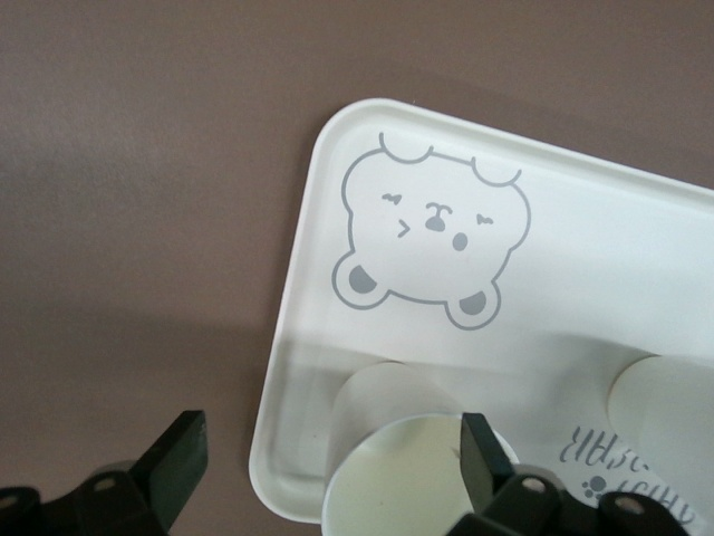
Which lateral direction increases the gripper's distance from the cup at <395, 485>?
Left
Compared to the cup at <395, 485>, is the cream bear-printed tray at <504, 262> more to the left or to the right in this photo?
Right
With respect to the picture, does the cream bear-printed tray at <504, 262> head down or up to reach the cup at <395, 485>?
Down
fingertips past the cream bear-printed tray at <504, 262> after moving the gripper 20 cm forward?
Yes
